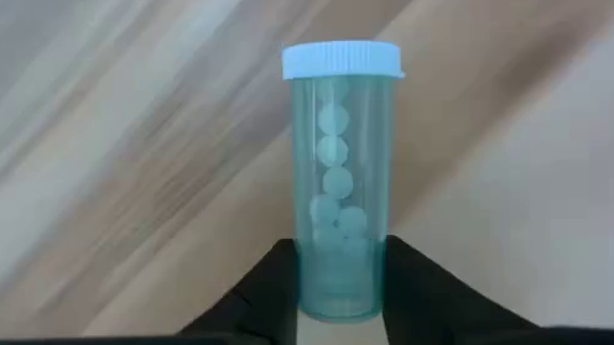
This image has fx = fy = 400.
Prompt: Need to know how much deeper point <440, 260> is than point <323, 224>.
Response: I'd say 0.023 metres.

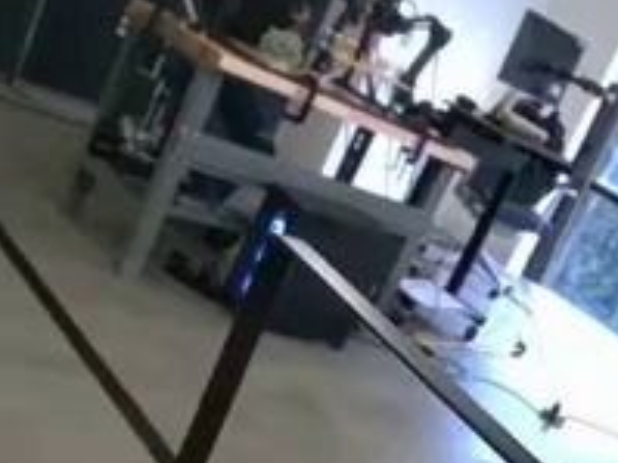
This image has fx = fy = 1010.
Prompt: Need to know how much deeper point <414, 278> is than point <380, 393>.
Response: I'd say 0.885 metres.

